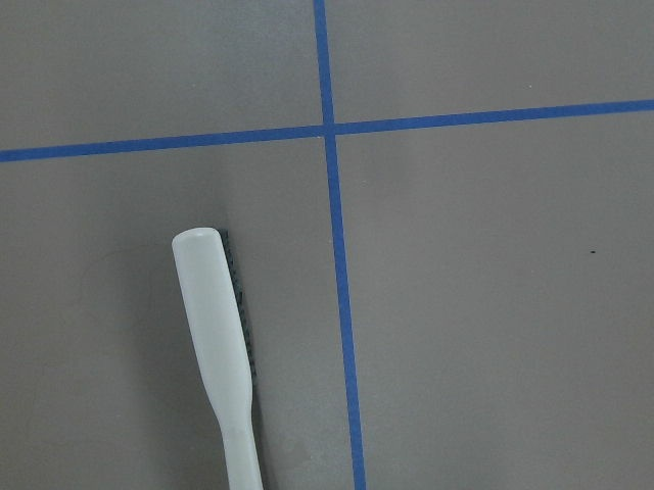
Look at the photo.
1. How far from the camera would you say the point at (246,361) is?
37.3 centimetres
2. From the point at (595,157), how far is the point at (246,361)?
35.8 centimetres
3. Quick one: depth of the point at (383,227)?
42.3 centimetres
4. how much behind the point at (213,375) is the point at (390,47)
6.1 centimetres
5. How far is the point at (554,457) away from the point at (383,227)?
25.9 centimetres
